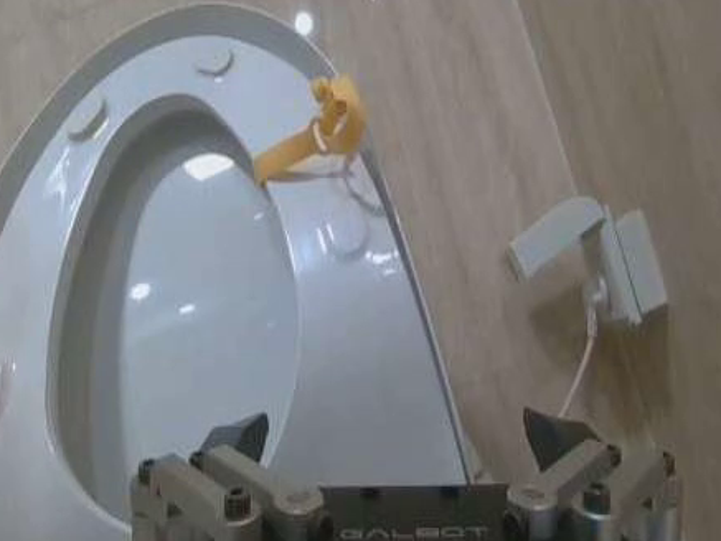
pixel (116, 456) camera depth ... 45.6 cm
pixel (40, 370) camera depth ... 41.5 cm
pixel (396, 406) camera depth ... 36.8 cm
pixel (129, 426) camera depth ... 46.6 cm
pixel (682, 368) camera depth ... 58.0 cm
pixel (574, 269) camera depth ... 65.2 cm
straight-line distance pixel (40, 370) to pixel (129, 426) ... 8.2 cm
